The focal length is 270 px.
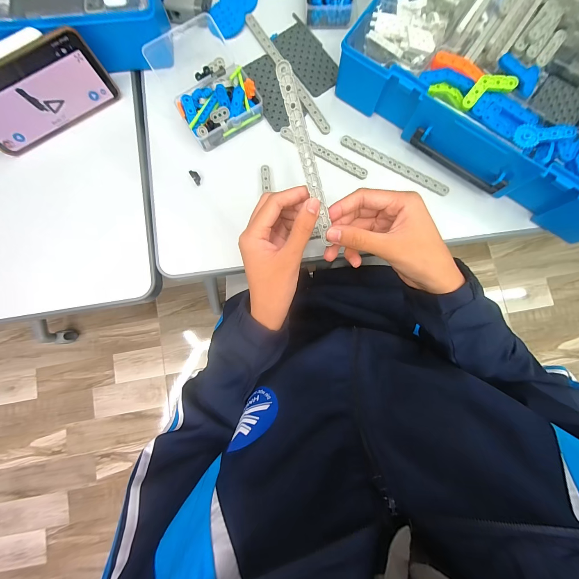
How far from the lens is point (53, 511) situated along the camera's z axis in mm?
851

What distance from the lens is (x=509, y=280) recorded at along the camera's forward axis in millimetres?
955

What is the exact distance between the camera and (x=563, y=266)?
0.969m

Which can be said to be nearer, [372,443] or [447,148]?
[372,443]

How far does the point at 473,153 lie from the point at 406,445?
0.316 meters

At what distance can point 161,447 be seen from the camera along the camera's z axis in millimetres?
304

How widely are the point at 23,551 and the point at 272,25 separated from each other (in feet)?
4.837

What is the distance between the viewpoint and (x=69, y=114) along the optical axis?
34.3cm

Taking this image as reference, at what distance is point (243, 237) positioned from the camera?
0.247 m

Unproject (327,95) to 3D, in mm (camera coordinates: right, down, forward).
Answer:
(50, -255, 355)

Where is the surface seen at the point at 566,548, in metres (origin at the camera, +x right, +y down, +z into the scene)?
(0.130, 0.121, 0.127)

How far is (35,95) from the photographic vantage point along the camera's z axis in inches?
12.35

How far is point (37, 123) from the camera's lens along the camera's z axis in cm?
33.2

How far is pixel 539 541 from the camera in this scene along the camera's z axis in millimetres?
128

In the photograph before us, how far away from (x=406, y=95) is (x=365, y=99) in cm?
5.9

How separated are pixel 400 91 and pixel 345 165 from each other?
0.303ft

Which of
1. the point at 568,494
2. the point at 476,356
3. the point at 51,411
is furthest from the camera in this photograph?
the point at 51,411

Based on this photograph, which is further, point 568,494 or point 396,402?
point 396,402

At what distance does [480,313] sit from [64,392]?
1.189m

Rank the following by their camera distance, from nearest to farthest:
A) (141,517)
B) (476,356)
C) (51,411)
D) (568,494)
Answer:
(568,494)
(141,517)
(476,356)
(51,411)

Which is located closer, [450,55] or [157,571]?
[157,571]

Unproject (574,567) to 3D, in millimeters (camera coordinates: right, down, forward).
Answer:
(127, 124, 120)

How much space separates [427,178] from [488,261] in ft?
2.663
